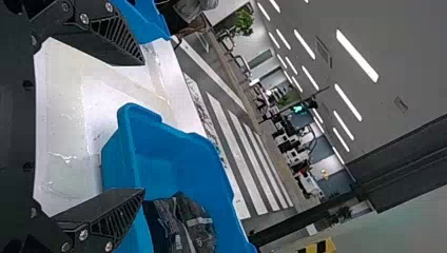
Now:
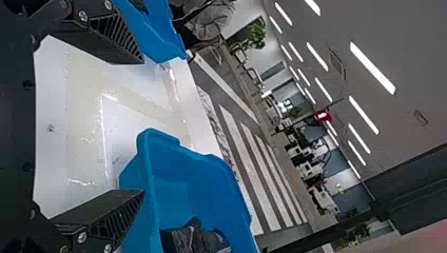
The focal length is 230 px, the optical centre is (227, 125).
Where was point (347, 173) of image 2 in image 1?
[331, 159]
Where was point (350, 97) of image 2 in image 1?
[336, 85]
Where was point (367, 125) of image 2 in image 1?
[351, 113]
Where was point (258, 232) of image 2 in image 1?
[245, 216]
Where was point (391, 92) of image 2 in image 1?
[374, 80]
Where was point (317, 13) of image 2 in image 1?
[305, 0]
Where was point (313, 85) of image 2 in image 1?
[300, 74]
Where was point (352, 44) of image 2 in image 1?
[338, 32]
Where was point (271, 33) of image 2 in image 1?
[259, 19]
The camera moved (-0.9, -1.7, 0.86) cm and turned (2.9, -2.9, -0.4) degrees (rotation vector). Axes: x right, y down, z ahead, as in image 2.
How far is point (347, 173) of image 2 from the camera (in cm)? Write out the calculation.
In image 1: (331, 159)
Lens distortion: small
Without the rotation = (331, 159) rotated by (-2.9, 2.9, 0.4) degrees = (346, 173)
Disparity in x = 346 - 347 = -1 px, too small to triangulate
Depth: about 1014.0 cm
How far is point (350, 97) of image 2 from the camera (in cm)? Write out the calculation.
In image 1: (336, 85)
Lens distortion: small
Without the rotation = (336, 85) rotated by (-2.9, 2.9, 0.4) degrees = (350, 97)
Disparity in x = 350 - 350 = 0 px, too small to triangulate
Depth: about 623.0 cm
